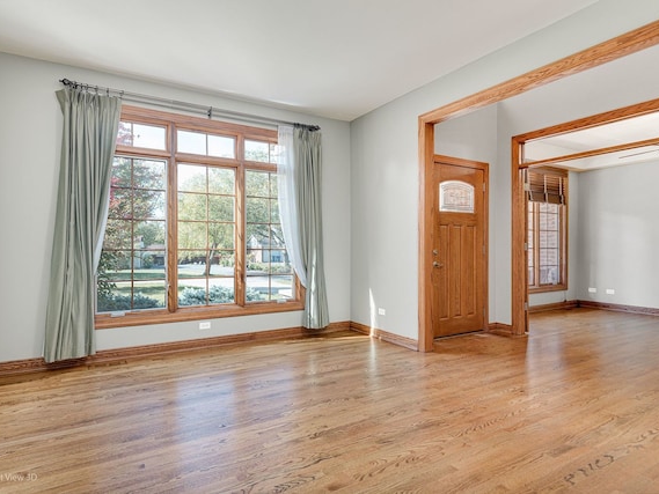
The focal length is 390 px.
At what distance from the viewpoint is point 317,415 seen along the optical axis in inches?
107

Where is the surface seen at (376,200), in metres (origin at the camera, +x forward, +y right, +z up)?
(5.17, 0.63, 0.62)

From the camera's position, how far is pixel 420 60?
376 cm

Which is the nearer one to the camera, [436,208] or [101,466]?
[101,466]

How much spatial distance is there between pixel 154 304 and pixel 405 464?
339 cm

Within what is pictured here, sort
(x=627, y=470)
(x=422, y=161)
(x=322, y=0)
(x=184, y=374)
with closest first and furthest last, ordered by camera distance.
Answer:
(x=627, y=470)
(x=322, y=0)
(x=184, y=374)
(x=422, y=161)

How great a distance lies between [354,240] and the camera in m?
5.57

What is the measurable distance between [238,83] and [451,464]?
4058mm

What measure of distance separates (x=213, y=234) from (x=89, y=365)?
1873mm

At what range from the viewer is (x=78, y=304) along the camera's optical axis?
3.78m

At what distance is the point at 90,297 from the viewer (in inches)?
152

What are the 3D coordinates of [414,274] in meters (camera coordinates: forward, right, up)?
(4.57, 1.00, -0.33)

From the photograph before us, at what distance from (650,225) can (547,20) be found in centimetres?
563

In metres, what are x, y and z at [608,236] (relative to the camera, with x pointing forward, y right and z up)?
(7.39, 5.32, 0.20)

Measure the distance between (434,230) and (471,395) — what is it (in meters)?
2.36

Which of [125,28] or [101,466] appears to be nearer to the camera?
[101,466]

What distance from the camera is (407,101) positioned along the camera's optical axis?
4639 millimetres

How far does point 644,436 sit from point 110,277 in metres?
4.72

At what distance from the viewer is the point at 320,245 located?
207 inches

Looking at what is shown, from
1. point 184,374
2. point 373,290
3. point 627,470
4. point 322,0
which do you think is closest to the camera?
point 627,470

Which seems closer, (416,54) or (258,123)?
(416,54)

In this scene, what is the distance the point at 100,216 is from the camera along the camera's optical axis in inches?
154

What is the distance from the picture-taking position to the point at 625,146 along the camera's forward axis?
4.69 meters
